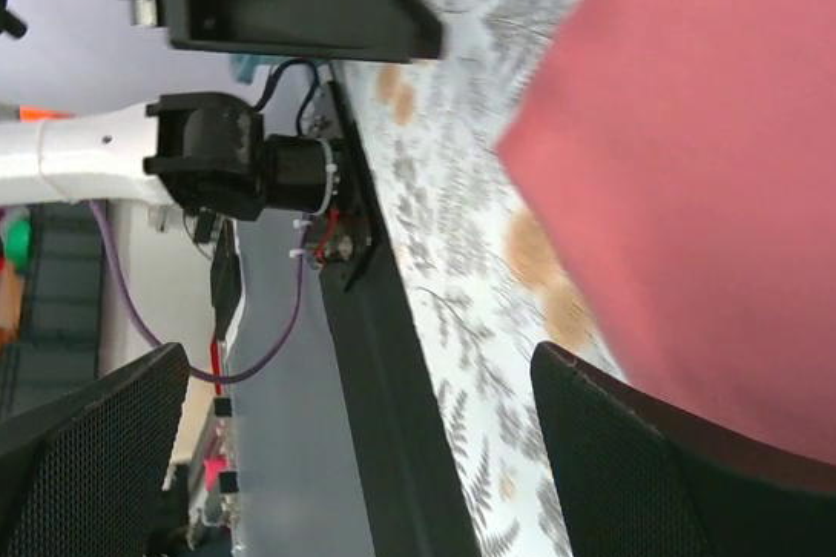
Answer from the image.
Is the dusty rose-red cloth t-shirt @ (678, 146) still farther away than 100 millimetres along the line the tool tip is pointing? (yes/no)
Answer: no
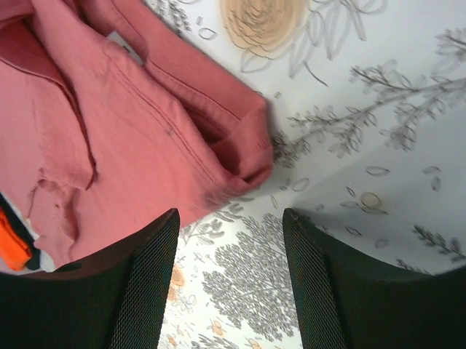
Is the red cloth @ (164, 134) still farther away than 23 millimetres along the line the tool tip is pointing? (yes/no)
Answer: yes
